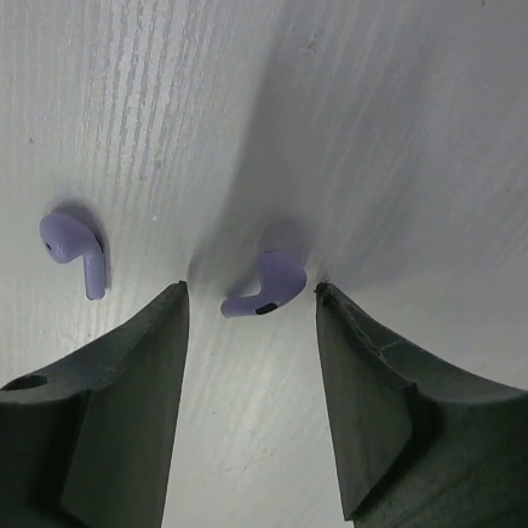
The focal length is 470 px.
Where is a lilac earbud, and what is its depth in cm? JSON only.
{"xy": [68, 237], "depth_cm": 13.9}
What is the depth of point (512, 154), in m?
0.123
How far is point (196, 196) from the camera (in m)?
0.139
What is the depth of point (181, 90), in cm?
12.4
